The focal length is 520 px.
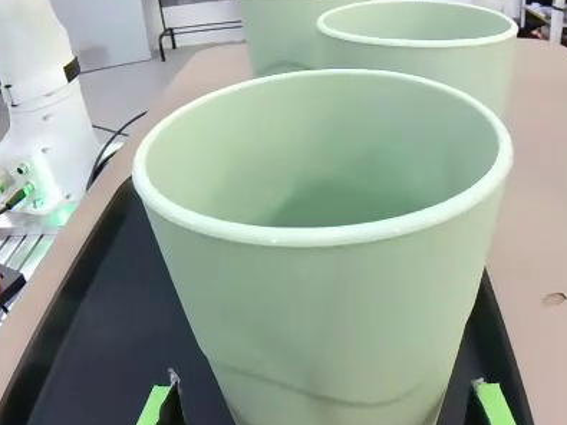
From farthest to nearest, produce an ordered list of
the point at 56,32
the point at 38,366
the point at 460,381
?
the point at 56,32, the point at 38,366, the point at 460,381

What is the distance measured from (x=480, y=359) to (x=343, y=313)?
7.37 inches

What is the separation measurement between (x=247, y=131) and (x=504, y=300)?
0.219 m

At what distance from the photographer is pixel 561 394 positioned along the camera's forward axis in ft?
0.741

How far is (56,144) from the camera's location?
65.8cm

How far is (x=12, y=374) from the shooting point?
0.272 metres

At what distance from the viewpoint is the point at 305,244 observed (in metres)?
0.078

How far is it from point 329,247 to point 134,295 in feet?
0.884

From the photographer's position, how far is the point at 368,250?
0.077 m

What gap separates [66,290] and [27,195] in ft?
1.402

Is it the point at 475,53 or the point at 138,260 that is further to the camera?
the point at 138,260

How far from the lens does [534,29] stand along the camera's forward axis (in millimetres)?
2857

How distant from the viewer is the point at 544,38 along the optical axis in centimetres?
272.1

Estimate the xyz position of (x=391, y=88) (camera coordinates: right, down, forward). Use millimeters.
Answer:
(26, -31, 126)

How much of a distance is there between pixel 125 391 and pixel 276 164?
17.8 centimetres

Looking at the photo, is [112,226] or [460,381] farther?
[112,226]

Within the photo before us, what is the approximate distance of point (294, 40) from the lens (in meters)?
0.297

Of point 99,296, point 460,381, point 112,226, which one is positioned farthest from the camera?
point 112,226

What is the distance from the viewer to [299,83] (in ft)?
0.438

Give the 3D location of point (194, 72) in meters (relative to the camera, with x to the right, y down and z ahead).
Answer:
(-0.124, -0.194, 0.701)

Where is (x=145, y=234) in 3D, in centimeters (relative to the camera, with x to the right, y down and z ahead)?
(-10.2, 1.6, 37.8)

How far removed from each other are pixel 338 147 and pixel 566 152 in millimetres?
381

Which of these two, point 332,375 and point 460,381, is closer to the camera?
point 332,375
